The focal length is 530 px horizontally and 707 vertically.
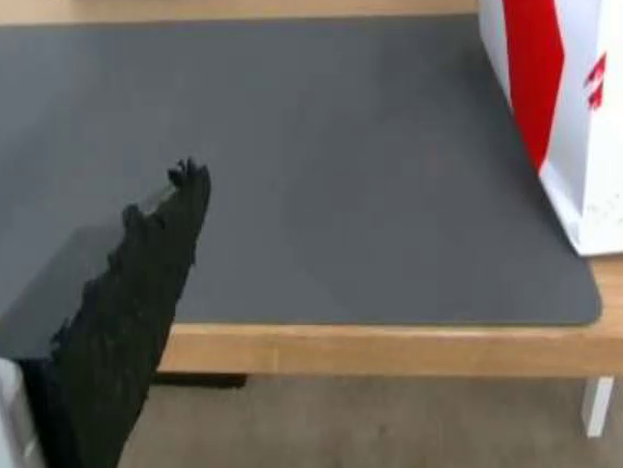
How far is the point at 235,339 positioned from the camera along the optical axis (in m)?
0.308

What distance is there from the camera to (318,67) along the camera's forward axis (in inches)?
20.36

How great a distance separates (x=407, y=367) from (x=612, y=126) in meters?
0.150

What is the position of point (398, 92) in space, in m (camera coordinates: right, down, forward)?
(0.078, -0.095, 0.466)

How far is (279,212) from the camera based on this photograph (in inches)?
14.44

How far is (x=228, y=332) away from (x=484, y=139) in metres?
0.223

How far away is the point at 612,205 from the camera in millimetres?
277

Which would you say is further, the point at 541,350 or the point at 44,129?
the point at 44,129

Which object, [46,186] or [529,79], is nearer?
[529,79]

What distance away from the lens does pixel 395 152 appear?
40.0cm

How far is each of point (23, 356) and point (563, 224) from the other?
29.2cm

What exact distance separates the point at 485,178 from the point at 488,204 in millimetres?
26

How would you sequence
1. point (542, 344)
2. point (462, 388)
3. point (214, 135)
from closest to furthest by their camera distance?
point (542, 344)
point (214, 135)
point (462, 388)

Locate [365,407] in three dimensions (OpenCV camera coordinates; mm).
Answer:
(127, 297, 1230)

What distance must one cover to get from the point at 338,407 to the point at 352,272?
3.142ft

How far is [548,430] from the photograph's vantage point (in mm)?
1150

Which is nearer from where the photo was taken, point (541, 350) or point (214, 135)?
point (541, 350)

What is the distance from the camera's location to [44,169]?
433 millimetres

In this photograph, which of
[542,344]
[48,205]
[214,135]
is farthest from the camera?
[214,135]

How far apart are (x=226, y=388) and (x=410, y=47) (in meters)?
0.936

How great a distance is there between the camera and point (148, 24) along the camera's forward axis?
2.108ft

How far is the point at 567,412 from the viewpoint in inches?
46.11

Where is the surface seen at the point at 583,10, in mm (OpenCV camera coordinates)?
(137, -84, 246)
